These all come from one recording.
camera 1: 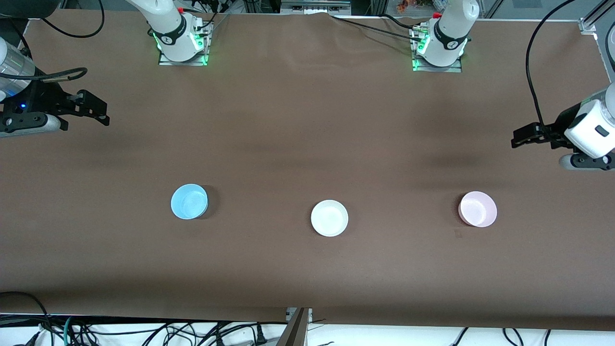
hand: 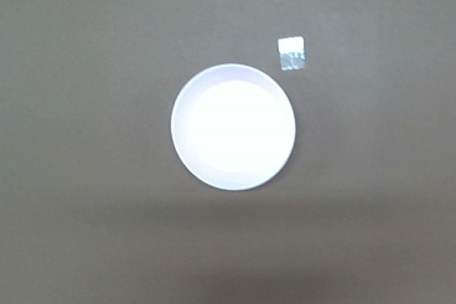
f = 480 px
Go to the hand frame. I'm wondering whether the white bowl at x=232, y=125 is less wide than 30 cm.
Yes
